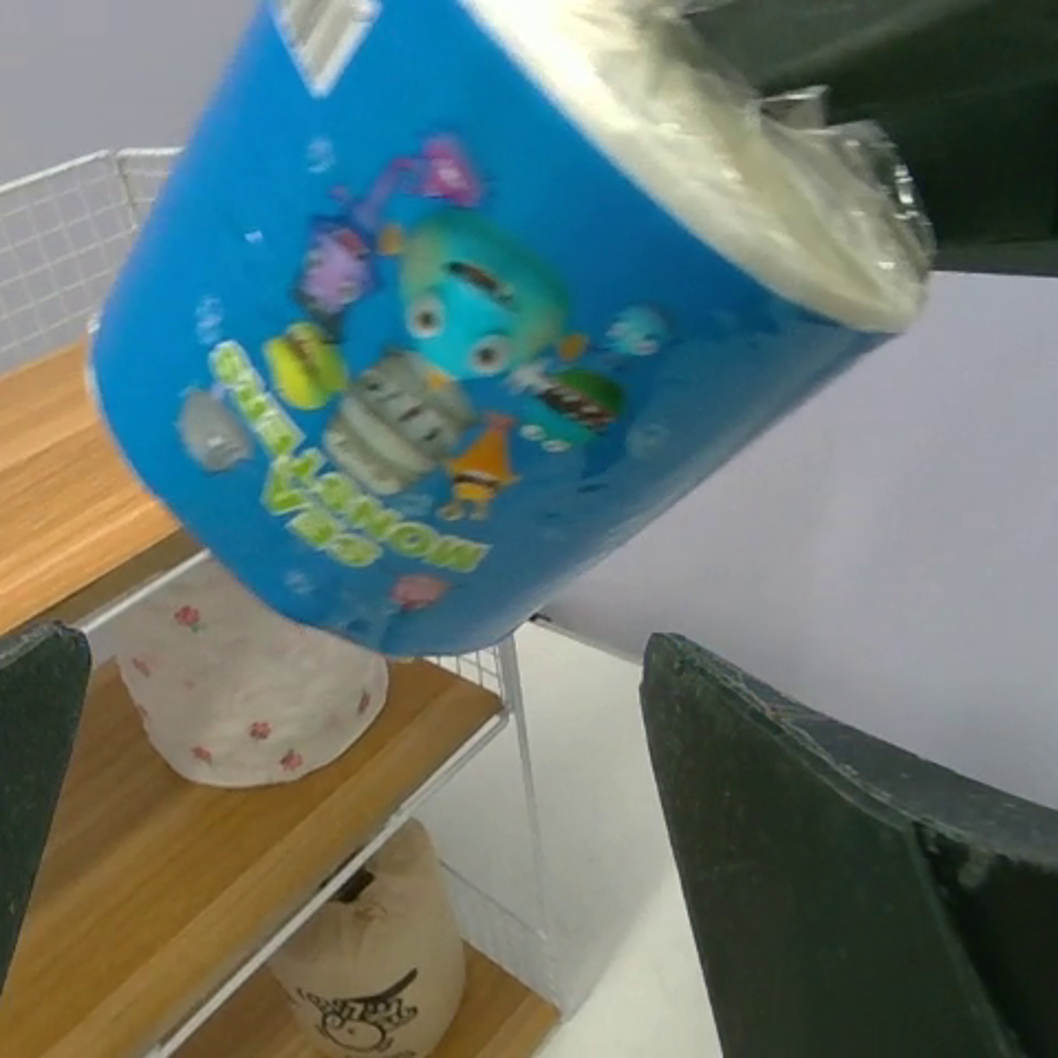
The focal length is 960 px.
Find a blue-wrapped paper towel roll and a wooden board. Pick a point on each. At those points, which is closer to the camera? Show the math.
Blue-wrapped paper towel roll: at (503, 274), depth ≈ 11.7 cm
Wooden board: at (186, 865), depth ≈ 37.6 cm
Compare the depths: 11.7 < 37.6
Answer: blue-wrapped paper towel roll
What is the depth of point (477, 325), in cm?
12.2
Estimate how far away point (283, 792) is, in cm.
39.7
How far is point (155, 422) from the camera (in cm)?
15.9
